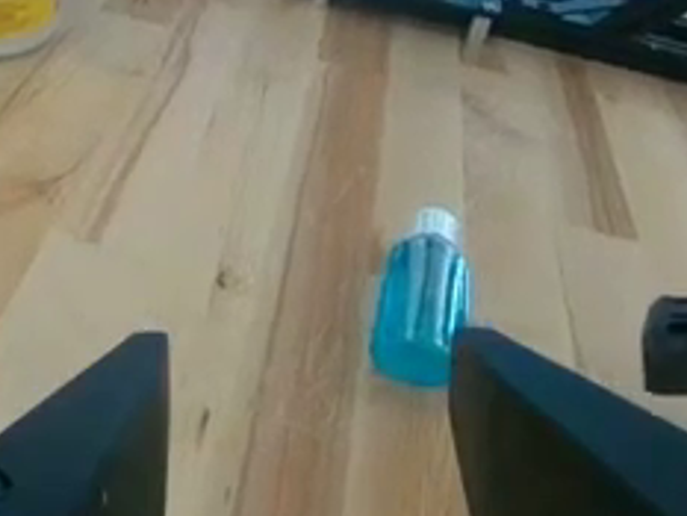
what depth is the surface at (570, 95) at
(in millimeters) 603 millimeters
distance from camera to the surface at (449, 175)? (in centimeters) 49.3 centimeters
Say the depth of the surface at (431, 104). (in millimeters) 548 millimeters
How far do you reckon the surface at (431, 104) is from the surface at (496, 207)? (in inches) 3.8 inches
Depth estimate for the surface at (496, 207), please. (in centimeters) 47.7 centimeters
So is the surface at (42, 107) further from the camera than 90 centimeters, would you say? No
